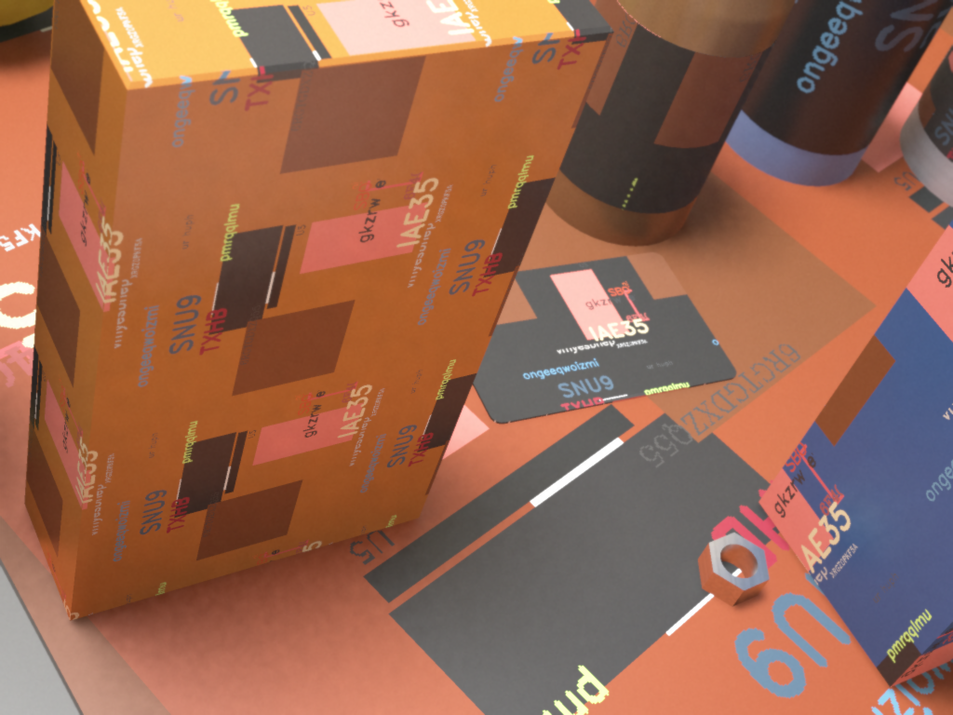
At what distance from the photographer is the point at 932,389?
13.92 inches

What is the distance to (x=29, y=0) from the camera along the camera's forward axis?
0.441 m

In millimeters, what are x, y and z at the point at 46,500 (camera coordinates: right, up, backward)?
(-98, -33, -335)

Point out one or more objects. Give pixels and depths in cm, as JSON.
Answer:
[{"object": "nut", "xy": [738, 557], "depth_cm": 40.0}, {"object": "card", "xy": [595, 339], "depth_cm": 44.5}]

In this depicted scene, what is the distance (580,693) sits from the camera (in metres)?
0.364

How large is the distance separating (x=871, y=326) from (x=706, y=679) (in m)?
0.159

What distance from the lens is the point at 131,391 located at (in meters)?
0.284

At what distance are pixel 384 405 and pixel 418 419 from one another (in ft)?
0.047

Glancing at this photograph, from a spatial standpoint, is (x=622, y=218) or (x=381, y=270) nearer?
(x=381, y=270)

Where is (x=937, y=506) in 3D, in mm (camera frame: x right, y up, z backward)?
(113, -37, -360)

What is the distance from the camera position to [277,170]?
256mm

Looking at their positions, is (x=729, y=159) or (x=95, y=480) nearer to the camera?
(x=95, y=480)

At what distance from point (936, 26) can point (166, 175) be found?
32.4 centimetres

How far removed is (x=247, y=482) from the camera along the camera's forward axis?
330 mm

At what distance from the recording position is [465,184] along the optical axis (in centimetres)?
28.5

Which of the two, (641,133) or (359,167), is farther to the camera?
(641,133)

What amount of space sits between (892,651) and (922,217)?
7.91 inches

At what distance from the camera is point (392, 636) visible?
360mm
